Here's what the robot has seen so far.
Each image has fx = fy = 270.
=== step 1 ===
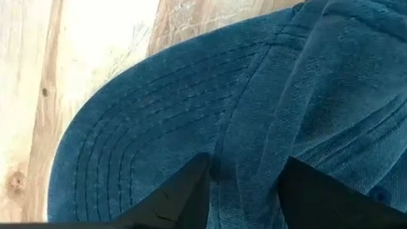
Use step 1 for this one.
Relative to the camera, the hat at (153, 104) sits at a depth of 11.5 centimetres.
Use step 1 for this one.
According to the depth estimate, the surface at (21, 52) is 13.3 centimetres from the camera.
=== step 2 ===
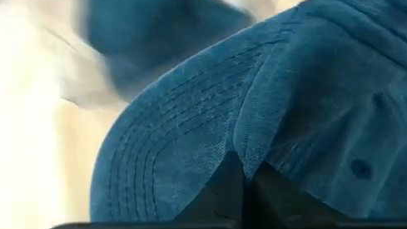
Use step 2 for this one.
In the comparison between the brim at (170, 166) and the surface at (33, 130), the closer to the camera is the brim at (170, 166).
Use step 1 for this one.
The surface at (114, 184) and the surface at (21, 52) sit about 7.9 centimetres from each other.
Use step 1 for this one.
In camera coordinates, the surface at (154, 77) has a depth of 11.5 centimetres.
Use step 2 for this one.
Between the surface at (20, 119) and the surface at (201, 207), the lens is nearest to the surface at (201, 207).
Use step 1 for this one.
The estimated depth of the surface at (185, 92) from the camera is 11.4 centimetres.
